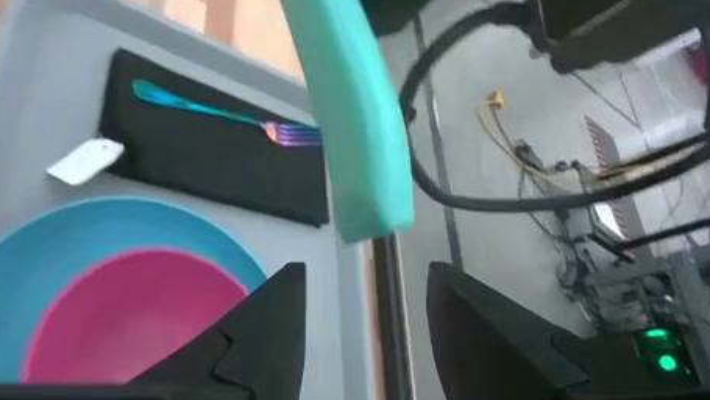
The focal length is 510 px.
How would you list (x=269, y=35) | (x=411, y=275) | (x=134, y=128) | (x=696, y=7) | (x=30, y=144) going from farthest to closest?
(x=411, y=275), (x=269, y=35), (x=134, y=128), (x=30, y=144), (x=696, y=7)

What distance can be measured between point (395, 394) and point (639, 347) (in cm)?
236.0

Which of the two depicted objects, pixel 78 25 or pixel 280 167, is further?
pixel 280 167

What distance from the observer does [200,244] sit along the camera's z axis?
40.0 centimetres

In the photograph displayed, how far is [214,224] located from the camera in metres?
0.399

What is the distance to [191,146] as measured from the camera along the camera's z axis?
44.0 cm

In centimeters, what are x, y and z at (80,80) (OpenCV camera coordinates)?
(-22.4, -9.7, 39.5)

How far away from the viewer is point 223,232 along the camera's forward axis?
0.402 meters

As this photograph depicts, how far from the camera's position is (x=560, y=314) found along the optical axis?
99.11 inches

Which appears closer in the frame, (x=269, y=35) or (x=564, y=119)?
(x=269, y=35)

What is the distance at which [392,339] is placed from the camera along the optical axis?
0.533m

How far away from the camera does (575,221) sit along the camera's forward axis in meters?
2.952

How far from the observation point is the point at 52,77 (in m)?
0.379

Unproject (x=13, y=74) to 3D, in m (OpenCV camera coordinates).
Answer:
(-0.250, -0.092, 0.352)

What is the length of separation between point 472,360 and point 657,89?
5001mm

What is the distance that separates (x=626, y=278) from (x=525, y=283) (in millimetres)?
784

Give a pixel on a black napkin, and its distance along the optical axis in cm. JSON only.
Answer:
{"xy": [214, 144], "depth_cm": 46.0}

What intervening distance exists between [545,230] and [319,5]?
111.54 inches
